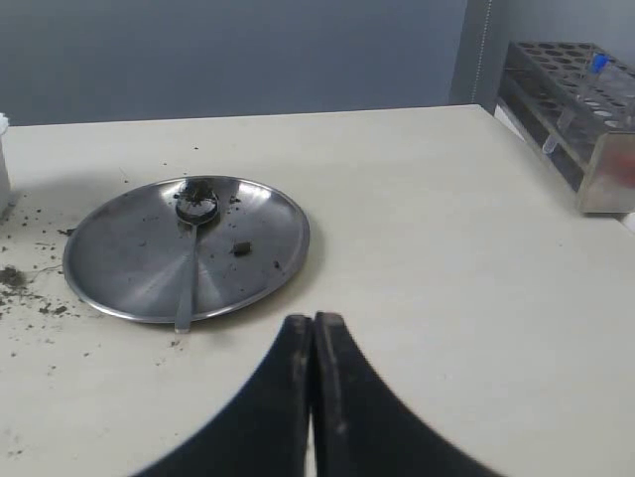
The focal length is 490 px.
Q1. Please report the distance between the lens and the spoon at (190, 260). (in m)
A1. Close to 0.415 m.

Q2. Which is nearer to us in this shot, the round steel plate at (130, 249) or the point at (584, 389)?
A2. the point at (584, 389)

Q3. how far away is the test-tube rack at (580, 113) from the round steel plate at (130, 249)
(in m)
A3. Best guess: 0.441 m.

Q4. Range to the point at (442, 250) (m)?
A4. About 0.441 m from the camera.

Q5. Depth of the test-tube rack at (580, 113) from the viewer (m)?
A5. Approximately 0.479 m.

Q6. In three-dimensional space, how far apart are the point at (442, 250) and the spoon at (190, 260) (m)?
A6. 0.222 m or so.

